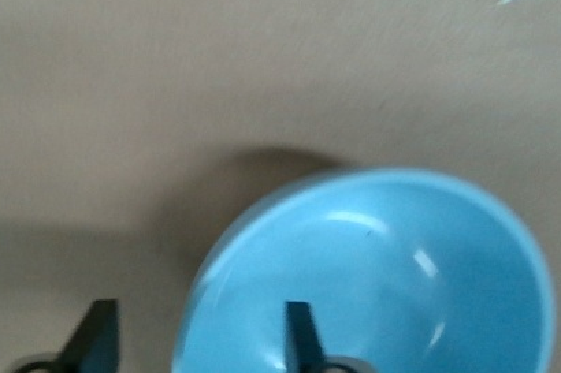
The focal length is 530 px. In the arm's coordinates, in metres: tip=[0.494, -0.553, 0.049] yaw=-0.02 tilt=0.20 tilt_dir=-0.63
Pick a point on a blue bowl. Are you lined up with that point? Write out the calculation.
Blue bowl: pixel (392, 295)
Spot straight below the gripper: (194, 322)
Gap right in the picture ≈ 0.080 m
Gap up in the picture ≈ -0.008 m, after correcting for the viewing angle (in raw pixels, the point is above the landing spot)
Picture right, in the arm's axes = (cos(yaw), sin(yaw)) = (cos(-0.02), sin(-0.02)) = (1.000, -0.020)
Picture up, in the arm's axes = (-sin(yaw), cos(yaw)) = (0.020, 1.000)
Move = gap right × picture right + gap up × picture up = 0.080 × (1.000, -0.020) + (-0.008) × (0.020, 1.000) = (0.080, -0.010) m
Goal = tip + move = (0.494, -0.553) + (0.080, -0.010) = (0.574, -0.563) m
Length of the move = √(0.080² + (-0.010)²) = 0.081 m
Lined up (within 0.02 m)? 0.081 ≥ 0.02, so no
